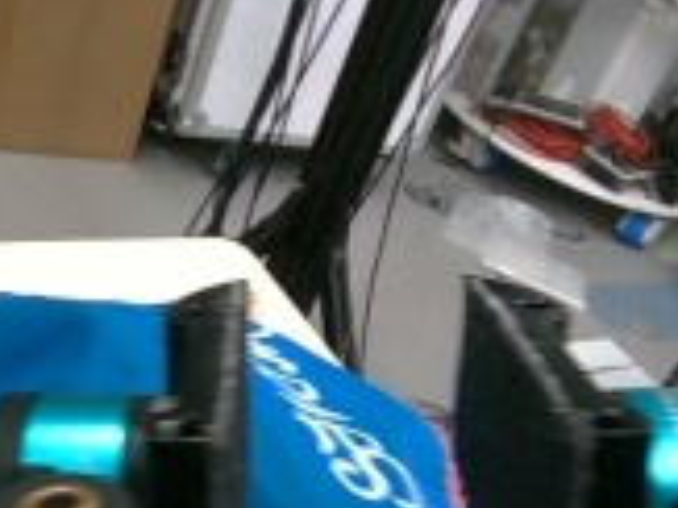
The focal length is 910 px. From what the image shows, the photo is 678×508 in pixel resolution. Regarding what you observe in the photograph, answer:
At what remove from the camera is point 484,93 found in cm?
308.9

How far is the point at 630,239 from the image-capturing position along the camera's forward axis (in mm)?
2963

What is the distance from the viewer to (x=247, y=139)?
4.193ft

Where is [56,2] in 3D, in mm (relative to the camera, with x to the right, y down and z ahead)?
(-569, -503, 1809)

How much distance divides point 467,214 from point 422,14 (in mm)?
1328

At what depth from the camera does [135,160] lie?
7.017ft

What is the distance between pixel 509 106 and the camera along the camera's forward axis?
301.4 cm

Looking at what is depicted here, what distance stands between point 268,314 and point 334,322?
934 millimetres

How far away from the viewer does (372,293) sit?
2.12 meters

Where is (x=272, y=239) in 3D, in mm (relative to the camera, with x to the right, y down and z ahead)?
(-115, -23, 1534)

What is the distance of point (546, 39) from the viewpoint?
10.287ft

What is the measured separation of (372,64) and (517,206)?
1517 millimetres

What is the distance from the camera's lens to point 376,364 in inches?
74.54

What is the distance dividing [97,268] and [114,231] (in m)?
1.26

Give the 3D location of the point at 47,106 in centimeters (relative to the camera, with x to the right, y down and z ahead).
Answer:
(-62.8, -31.7, 192.6)

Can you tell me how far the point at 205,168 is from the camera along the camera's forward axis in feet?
7.31

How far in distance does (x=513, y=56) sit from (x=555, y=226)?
63.5 centimetres
